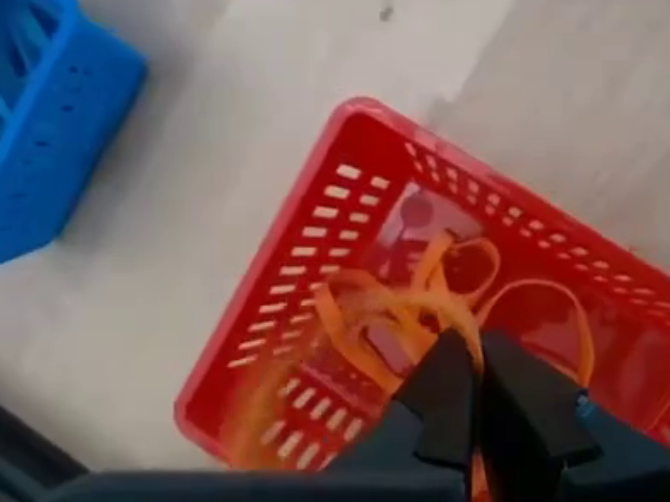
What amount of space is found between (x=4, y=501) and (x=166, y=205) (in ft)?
0.466

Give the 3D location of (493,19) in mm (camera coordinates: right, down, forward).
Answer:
(56, -81, 189)

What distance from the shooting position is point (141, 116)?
0.234 meters

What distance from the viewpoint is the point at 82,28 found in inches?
7.04

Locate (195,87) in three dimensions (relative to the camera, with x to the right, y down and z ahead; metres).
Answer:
(-0.053, -0.063, 0.226)

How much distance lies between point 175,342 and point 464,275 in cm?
12.3

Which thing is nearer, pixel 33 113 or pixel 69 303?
pixel 33 113

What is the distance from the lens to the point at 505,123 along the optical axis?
0.191m

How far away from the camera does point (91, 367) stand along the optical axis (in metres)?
0.253

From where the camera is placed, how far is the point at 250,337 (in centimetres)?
18.0

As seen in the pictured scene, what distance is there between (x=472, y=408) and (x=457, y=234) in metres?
0.130

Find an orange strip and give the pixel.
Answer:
(453, 313)

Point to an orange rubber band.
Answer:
(375, 320)

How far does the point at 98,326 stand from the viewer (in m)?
0.250

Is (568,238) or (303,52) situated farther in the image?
(303,52)

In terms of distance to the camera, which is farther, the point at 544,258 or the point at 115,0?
the point at 115,0

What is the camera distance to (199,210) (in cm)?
23.0

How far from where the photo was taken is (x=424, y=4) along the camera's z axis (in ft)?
0.643

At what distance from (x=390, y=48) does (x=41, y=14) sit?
4.72 inches
